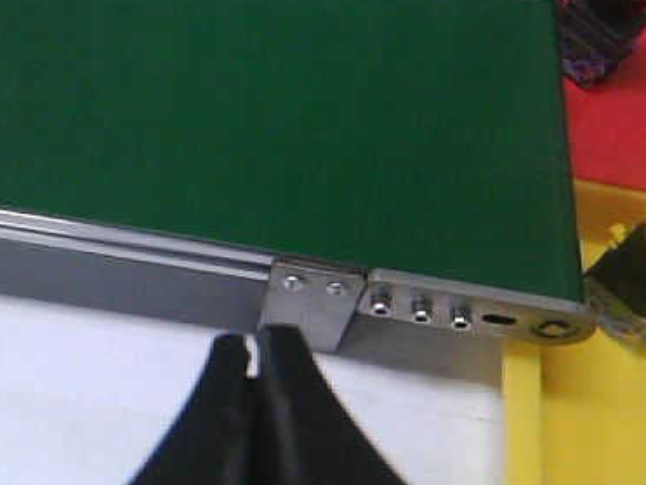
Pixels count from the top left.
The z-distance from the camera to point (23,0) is 328 mm.
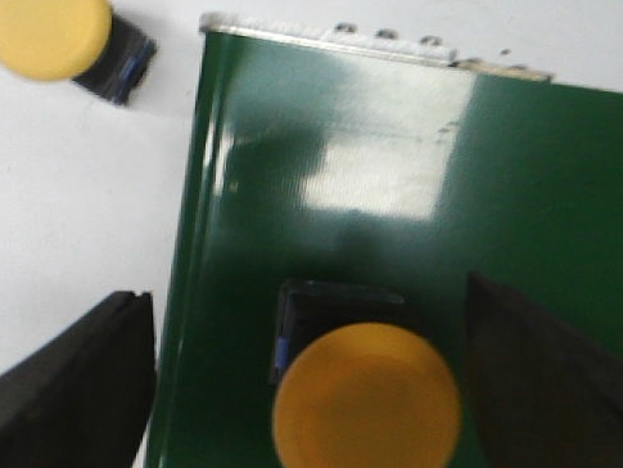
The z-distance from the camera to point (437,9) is 263 mm.
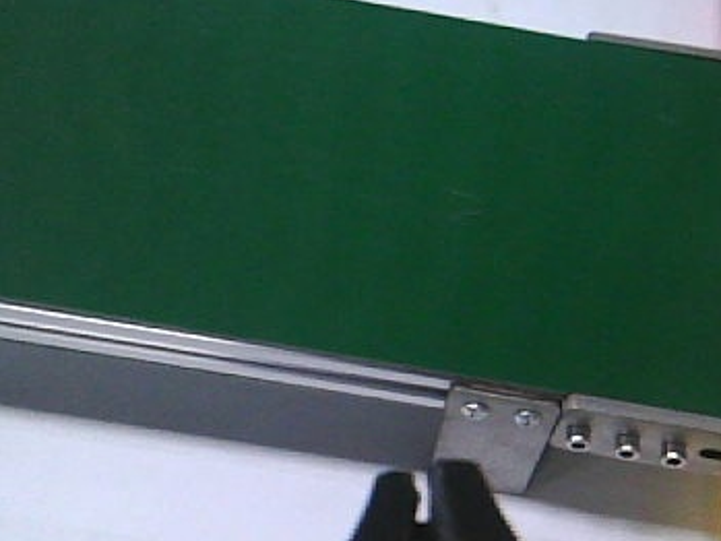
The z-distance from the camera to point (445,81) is 357 mm.
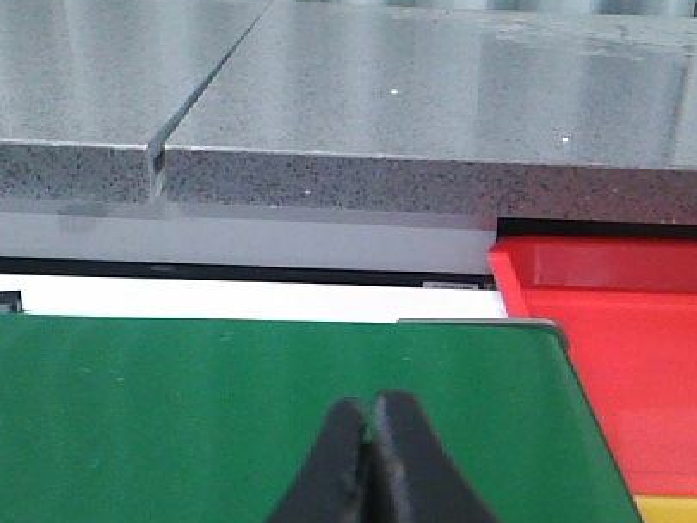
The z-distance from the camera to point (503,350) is 372 mm.
